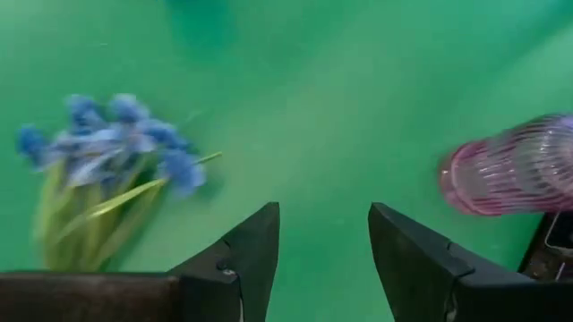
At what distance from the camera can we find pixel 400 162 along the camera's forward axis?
0.268 meters

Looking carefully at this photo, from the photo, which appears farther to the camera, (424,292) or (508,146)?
(508,146)

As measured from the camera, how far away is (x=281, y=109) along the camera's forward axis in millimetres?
269

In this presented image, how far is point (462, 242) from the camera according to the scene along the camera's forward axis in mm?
258

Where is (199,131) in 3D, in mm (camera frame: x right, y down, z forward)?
(-81, -29, 260)

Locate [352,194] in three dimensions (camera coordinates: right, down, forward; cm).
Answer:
(5.6, 2.8, 25.9)

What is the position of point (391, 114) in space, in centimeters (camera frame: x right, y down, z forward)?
(9.8, -4.7, 27.7)

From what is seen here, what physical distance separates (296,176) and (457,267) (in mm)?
201

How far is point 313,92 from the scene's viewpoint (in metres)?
0.275

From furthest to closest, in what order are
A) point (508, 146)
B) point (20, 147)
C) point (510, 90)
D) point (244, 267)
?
point (510, 90) → point (20, 147) → point (508, 146) → point (244, 267)

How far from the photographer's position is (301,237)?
0.814ft

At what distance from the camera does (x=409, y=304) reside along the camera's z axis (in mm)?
73

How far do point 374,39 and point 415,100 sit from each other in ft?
0.245

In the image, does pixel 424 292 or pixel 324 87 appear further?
pixel 324 87

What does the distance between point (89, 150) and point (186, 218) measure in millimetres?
100

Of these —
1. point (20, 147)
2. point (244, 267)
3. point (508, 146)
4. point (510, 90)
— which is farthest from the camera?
point (510, 90)

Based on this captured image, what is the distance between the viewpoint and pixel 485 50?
0.984ft

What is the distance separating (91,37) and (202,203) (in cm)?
19.0

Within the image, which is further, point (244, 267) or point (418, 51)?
point (418, 51)

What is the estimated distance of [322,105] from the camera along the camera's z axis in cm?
27.4

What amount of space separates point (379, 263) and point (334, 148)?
0.593 ft

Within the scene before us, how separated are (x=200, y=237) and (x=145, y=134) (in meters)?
0.100

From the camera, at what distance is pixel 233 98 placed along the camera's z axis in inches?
10.55
